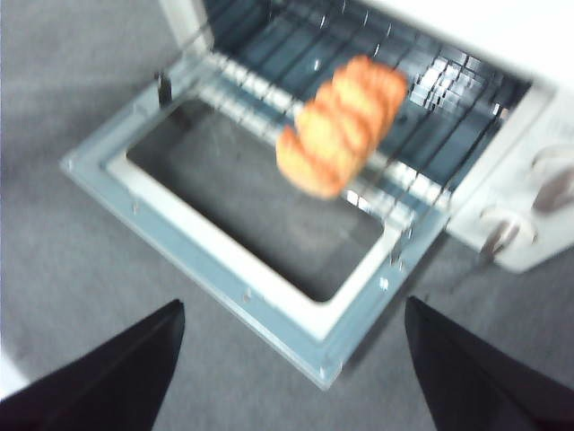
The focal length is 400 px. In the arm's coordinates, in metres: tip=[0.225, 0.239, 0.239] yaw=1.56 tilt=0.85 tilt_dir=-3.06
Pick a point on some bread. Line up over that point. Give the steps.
Bread: pixel (342, 125)
Where the gripper would land: (317, 373)
Error right in the image ≈ 0.020 m
Error up in the image ≈ 0.140 m
Image right, in the arm's axes = (cos(yaw), sin(yaw)) = (cos(1.56), sin(1.56)) = (0.011, 1.000)
Image up, in the arm's axes = (-sin(yaw), cos(yaw)) = (-1.000, 0.011)
Move = error right * image right + error up * image up = 0.020 * (0.011, 1.000) + 0.140 * (-1.000, 0.011) = (-0.140, 0.022) m
Goal = tip + move = (0.225, 0.239) + (-0.140, 0.022) = (0.085, 0.261) m
Length of the move = sqrt((-0.140)^2 + 0.022^2) = 0.142 m
Already lined up (within 0.02 m)? 0.142 >= 0.02, so no
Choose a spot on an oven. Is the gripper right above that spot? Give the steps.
Oven: pixel (260, 228)
Where the gripper would land: (317, 373)
Error right in the image ≈ -0.051 m
Error up in the image ≈ 0.125 m
Image right, in the arm's axes = (cos(yaw), sin(yaw)) = (cos(1.56), sin(1.56)) = (0.011, 1.000)
Image up, in the arm's axes = (-sin(yaw), cos(yaw)) = (-1.000, 0.011)
Move = error right * image right + error up * image up = -0.051 * (0.011, 1.000) + 0.125 * (-1.000, 0.011) = (-0.126, -0.050) m
Goal = tip + move = (0.225, 0.239) + (-0.126, -0.050) = (0.099, 0.189) m
Length of the move = sqrt((-0.126)^2 + (-0.050)^2) = 0.136 m
Lined up (within 0.02 m)? 0.136 >= 0.02, so no
